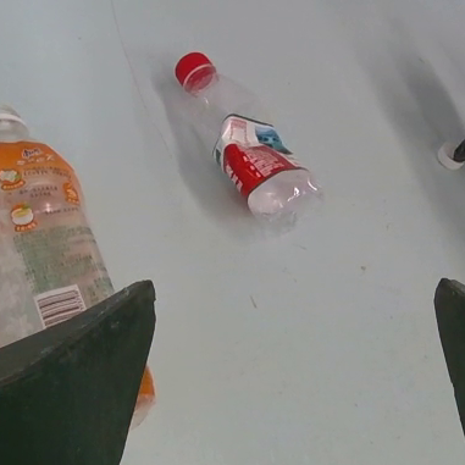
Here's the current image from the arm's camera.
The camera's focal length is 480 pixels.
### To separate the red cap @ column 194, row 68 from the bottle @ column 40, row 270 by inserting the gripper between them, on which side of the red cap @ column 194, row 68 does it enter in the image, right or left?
left

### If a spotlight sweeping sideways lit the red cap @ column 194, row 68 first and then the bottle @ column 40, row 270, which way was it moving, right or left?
left

